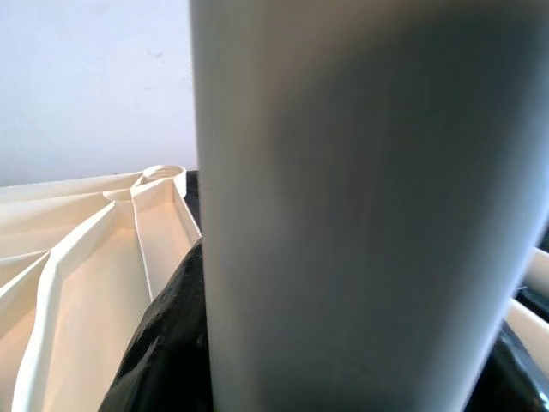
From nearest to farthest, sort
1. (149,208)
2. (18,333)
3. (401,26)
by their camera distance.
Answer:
(401,26) → (18,333) → (149,208)

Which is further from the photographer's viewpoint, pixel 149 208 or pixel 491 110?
pixel 149 208

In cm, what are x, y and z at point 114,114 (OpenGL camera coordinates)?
(-18.7, 10.3, -40.4)

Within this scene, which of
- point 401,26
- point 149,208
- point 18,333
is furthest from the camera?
point 149,208

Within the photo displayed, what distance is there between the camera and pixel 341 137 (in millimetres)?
46

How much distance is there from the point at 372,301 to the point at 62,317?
236mm

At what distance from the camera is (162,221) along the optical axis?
358 mm

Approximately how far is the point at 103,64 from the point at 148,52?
5.2 cm

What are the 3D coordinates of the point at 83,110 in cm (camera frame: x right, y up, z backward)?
(-21.7, 10.5, -39.3)

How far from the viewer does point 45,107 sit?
0.381 meters

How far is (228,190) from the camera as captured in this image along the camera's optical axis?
0.057 metres

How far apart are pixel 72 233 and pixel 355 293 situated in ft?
1.058

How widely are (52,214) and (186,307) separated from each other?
1.132 ft

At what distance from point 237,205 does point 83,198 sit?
404 millimetres

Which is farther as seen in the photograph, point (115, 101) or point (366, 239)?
point (115, 101)

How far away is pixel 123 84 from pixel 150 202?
141mm

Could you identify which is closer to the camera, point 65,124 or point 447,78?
point 447,78

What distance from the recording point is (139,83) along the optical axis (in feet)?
1.333

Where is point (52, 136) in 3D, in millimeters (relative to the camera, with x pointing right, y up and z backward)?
(-250, 75, -389)

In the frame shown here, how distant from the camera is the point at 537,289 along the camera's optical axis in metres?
0.251

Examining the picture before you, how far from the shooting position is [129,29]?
38.8 cm

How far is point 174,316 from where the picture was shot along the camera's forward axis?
6.2 cm

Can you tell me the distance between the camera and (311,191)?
4.9cm
